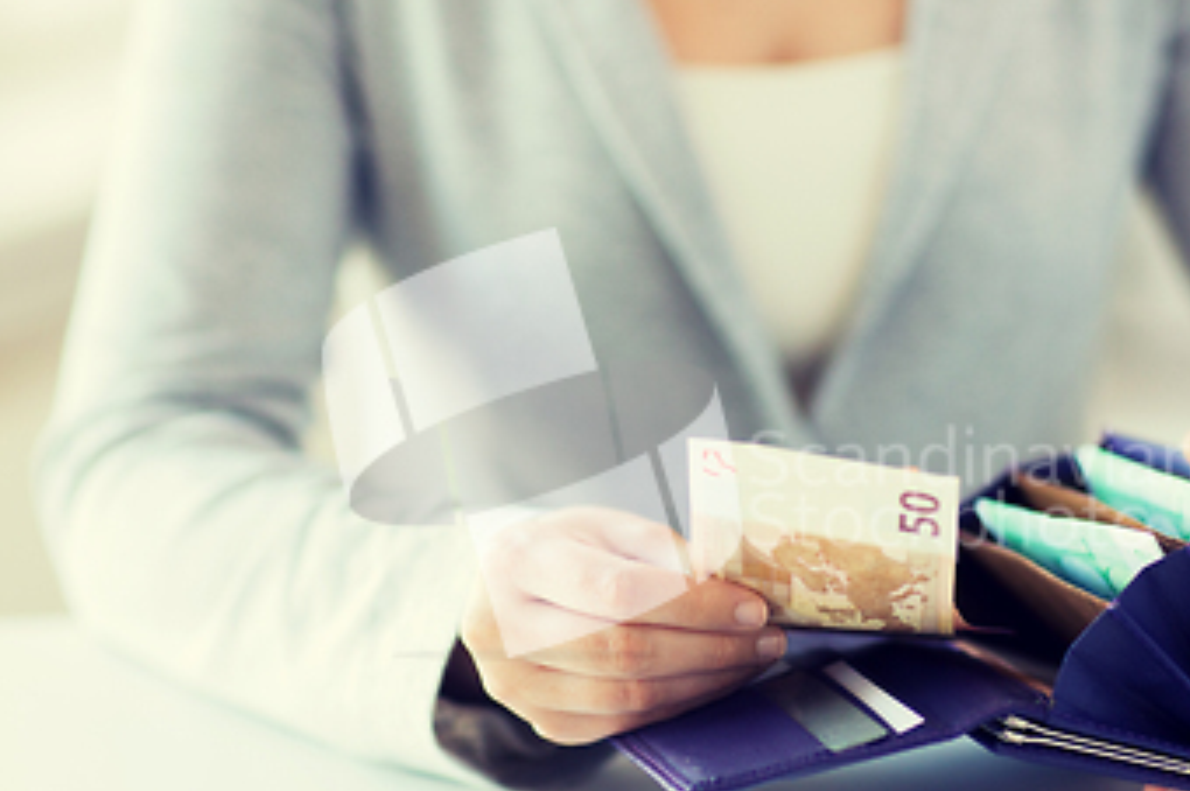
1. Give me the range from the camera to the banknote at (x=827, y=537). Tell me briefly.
Around 561 mm.
